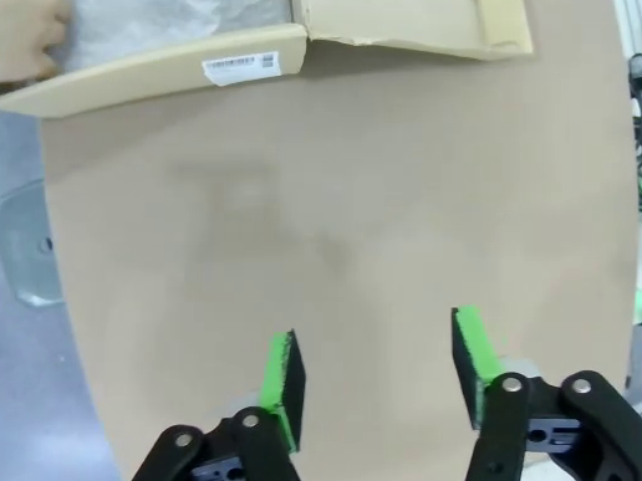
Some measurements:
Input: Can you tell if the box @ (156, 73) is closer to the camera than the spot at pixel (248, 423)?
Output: No
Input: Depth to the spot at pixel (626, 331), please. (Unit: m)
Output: Approximately 0.445 m
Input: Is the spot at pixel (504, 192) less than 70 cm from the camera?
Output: Yes
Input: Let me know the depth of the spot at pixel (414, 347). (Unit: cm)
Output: Approximately 41.4 cm
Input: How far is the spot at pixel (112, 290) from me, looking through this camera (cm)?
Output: Approximately 37.3 cm
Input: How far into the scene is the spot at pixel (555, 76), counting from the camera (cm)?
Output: Approximately 38.7 cm
